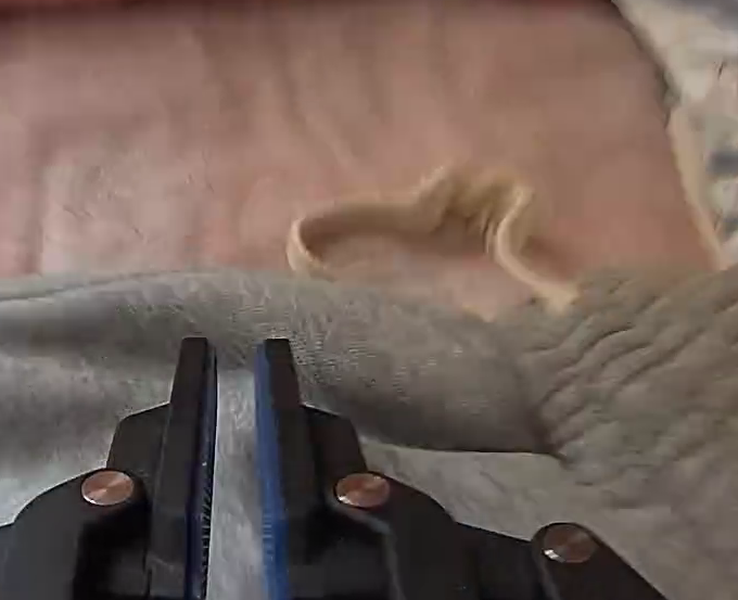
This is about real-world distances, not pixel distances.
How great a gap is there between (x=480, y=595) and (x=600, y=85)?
0.845 ft

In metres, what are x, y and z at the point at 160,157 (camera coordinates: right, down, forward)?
(-0.073, -0.050, 0.223)

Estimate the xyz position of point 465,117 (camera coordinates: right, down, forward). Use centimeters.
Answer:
(3.9, -7.0, 25.3)

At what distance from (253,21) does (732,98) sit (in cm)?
21.7

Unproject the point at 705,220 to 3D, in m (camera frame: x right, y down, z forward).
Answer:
(0.133, -0.025, 0.236)

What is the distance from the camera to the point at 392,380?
136 millimetres

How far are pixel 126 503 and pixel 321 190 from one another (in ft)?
0.535

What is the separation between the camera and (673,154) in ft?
0.835

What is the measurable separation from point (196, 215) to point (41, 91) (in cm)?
9.3

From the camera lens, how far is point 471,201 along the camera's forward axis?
0.744 ft

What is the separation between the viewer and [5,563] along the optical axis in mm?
62

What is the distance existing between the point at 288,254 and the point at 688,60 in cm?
19.5

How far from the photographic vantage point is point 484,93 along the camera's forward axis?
26.3cm

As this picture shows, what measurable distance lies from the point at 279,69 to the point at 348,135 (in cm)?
4.6

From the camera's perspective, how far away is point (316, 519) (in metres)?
0.080

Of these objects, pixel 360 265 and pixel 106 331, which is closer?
pixel 106 331

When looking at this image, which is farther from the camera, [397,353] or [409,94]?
[409,94]

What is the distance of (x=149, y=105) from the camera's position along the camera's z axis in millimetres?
236

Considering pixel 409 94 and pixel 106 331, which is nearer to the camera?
pixel 106 331

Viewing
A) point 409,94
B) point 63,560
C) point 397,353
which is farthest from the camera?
point 409,94

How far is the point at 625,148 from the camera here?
25.4 centimetres

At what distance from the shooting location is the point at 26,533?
0.067 metres

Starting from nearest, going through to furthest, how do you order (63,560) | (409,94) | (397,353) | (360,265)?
1. (63,560)
2. (397,353)
3. (360,265)
4. (409,94)
